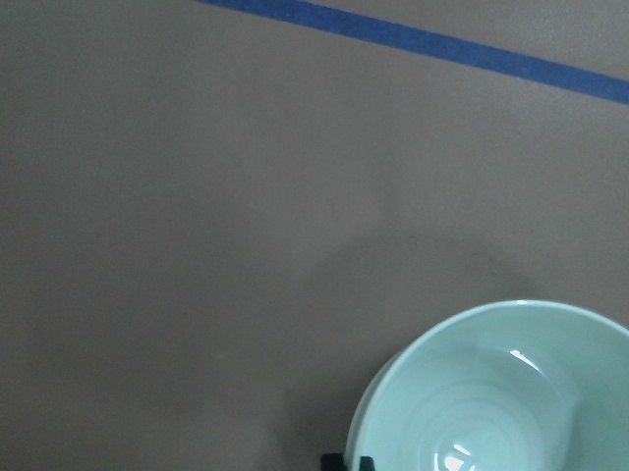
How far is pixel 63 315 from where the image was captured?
0.560ft

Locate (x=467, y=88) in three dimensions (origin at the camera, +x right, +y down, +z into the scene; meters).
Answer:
(0.060, -0.059, 0.182)

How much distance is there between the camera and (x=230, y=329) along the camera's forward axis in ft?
0.566

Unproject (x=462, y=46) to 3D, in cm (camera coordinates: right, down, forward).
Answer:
(5.9, -7.7, 18.3)

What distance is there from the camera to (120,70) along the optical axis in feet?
0.581

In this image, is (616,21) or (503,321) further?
(616,21)

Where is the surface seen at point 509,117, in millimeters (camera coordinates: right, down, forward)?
(77, -48, 182)

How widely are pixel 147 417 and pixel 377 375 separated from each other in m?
0.087

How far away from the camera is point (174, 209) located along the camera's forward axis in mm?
175

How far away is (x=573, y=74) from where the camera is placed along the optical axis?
7.25 inches

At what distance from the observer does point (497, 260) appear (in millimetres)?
179

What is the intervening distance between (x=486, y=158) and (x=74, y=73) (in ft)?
0.538

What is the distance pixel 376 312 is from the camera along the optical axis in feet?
0.579

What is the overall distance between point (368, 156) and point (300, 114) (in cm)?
3.1

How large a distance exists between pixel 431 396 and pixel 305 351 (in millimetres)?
52

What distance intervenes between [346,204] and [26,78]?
13.4cm

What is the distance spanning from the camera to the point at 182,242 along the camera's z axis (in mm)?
174

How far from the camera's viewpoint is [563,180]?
181 millimetres

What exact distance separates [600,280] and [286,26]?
16.1 cm
